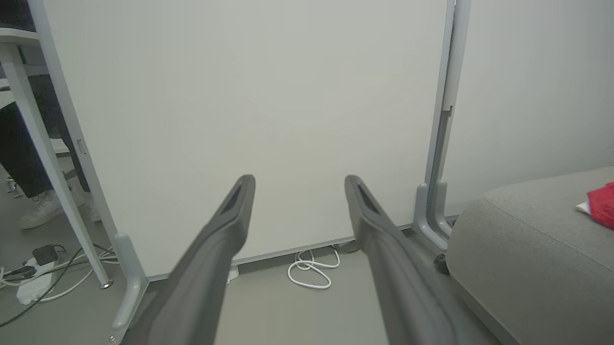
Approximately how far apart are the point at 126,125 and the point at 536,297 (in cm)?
91.4

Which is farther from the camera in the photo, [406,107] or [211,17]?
[406,107]

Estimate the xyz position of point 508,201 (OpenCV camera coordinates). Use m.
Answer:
(0.441, 0.080, 0.497)

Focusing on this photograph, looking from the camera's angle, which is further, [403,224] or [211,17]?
[403,224]

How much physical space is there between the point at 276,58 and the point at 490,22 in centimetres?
65.0

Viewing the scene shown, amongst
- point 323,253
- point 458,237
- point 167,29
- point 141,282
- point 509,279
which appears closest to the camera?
point 509,279

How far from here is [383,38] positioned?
61.8cm

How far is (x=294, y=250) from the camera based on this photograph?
784 mm

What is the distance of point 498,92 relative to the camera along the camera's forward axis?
76.0 cm

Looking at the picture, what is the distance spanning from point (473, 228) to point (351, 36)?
557mm

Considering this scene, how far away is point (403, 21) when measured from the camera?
0.616 metres

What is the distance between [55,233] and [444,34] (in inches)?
71.55

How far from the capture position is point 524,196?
1.621 feet

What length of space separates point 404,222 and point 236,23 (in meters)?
0.822

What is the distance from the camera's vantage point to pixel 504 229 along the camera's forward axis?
465 mm

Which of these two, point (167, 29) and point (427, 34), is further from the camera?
point (427, 34)

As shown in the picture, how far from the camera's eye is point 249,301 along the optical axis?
2.257ft

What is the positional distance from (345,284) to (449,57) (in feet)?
2.517

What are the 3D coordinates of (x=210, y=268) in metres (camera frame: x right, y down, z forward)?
(-0.027, 0.029, 0.064)

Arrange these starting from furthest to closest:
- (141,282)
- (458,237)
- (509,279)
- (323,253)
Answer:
(323,253)
(141,282)
(458,237)
(509,279)

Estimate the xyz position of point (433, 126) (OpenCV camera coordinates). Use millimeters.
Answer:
(408, -125, 750)

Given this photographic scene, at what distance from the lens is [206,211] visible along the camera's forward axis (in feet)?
2.180

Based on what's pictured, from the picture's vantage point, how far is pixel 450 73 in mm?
703
